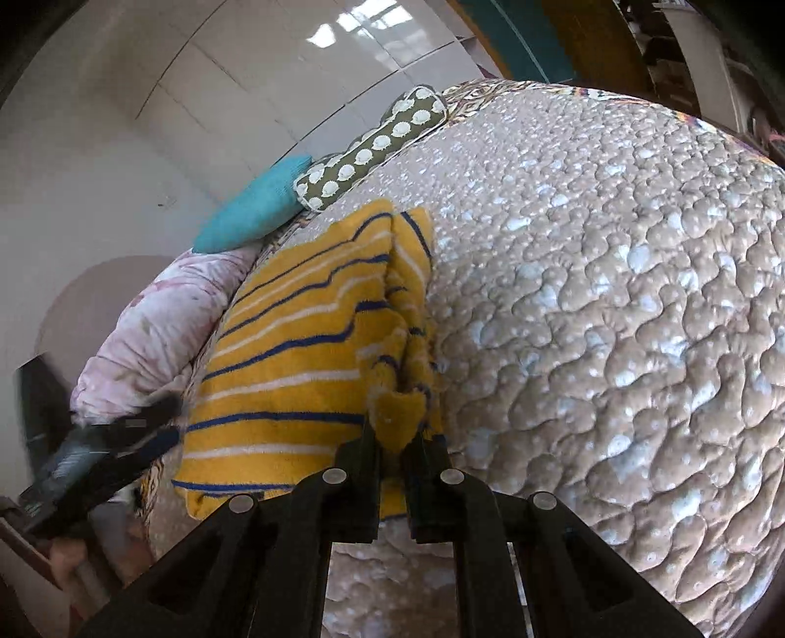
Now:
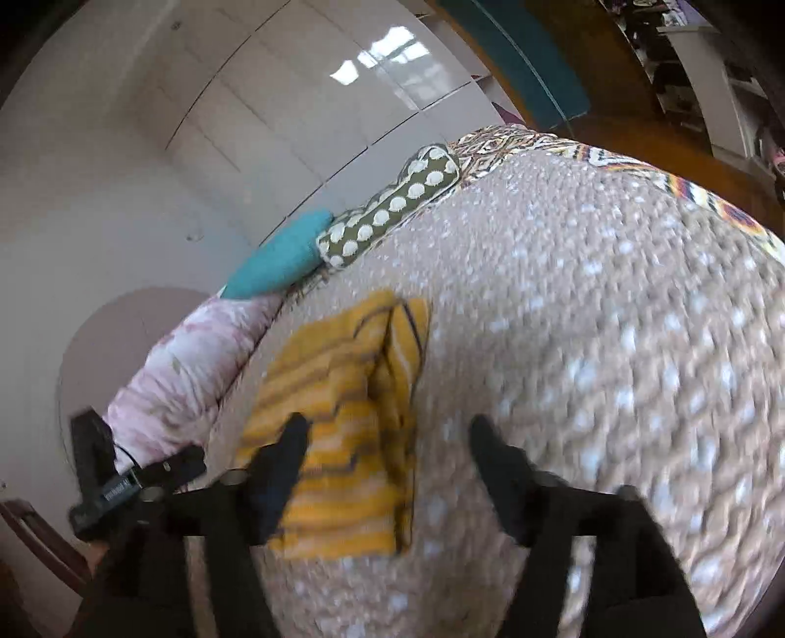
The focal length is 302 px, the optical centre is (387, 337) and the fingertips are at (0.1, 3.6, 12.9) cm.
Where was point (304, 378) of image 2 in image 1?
[292, 290]
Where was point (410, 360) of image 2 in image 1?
[420, 264]
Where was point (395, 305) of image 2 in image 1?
[394, 211]
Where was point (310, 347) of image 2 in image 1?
[296, 261]
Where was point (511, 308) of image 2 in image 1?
[530, 207]
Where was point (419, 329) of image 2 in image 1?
[424, 234]
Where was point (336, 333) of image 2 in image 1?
[329, 242]
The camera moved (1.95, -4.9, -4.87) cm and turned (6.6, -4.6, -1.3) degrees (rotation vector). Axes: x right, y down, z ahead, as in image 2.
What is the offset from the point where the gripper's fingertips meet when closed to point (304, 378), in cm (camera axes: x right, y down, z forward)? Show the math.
Same point in image 1: (292, 290)
Lens distortion: small
Corrected for the turn = (292, 290) rotated by (-6.6, 4.6, 1.3) degrees = (320, 324)
Disparity in y = 324 - 378 = -54 px
Pixels from centre = 324 - 337 = -13 px
Depth = (focal length * move down - pixels from centre * move ahead) / disparity = (302 * (-4.9) - (-13) * (-4.87)) / (-54) = (-1479.8 - 63.31) / (-54) = -1543.11 / (-54) = 28.6 cm
Right of the camera ~ -8.1 cm
Down from the camera ~ 4.0 cm
From the fingertips = (right, down, depth) - fingertips = (-8.1, 4.0, 28.6) - (0.1, 3.6, 12.9) = (-8.2, 0.4, 15.7) cm
If I closed now, would that point be between the fingertips? no
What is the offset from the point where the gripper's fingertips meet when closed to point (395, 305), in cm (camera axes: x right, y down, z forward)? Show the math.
Same point in image 1: (394, 211)
Lens distortion: too large to triangulate
Depth ~ 31.0 cm
Right of the camera = (x - centre x) * depth / focal length = (395 - 387) * 31.0 / 302 = 0.8 cm
Down from the camera = (y - centre y) * depth / focal length = (305 - 337) * 31.0 / 302 = -3.3 cm
From the fingertips = (right, down, depth) - fingertips = (0.8, -3.3, 31.0) - (0.1, 3.6, 12.9) = (0.7, -6.9, 18.1) cm
If I closed now, would that point be between the fingertips? no
